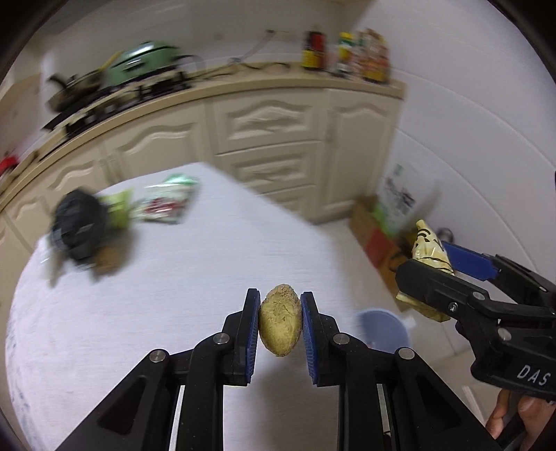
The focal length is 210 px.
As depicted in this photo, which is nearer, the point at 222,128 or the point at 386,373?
the point at 386,373

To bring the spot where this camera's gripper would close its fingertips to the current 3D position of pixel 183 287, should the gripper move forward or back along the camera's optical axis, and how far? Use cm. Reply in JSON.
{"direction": "forward", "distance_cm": 4.9}

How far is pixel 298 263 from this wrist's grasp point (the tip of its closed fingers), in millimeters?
69

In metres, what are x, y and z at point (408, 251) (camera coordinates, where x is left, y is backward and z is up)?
(-0.484, -0.712, -0.035)

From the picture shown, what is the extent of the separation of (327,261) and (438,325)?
968 millimetres

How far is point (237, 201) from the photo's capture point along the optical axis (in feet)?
0.843

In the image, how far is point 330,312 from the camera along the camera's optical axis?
0.161m

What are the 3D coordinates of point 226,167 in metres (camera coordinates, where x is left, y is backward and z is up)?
(0.194, -0.771, 0.281)

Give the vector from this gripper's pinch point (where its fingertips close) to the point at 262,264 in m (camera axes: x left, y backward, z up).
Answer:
(0.014, -0.064, 0.015)

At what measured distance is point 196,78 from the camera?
2.358 feet

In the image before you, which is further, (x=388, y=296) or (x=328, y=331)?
(x=388, y=296)

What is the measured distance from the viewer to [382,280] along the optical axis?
3.056ft

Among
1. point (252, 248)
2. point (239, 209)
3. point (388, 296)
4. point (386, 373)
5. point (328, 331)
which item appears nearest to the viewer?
point (386, 373)

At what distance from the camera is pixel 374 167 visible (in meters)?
0.962

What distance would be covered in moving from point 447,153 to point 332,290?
30.74 inches

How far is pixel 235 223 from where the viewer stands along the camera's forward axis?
0.758ft

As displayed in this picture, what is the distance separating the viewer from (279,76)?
0.628m

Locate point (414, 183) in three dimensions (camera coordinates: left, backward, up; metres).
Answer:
(-0.504, -0.677, 0.217)

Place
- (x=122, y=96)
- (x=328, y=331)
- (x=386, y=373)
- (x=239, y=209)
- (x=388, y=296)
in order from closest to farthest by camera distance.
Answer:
(x=386, y=373) → (x=328, y=331) → (x=239, y=209) → (x=122, y=96) → (x=388, y=296)

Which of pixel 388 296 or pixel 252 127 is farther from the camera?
pixel 388 296

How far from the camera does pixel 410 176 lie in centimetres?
68.5

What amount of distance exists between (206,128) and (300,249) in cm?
63.0

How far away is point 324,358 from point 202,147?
0.767 meters

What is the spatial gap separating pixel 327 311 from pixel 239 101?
0.687 m

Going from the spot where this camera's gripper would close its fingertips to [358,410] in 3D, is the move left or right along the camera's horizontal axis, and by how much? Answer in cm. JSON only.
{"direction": "right", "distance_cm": 2.3}

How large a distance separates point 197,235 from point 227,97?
0.577m

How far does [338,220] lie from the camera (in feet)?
3.864
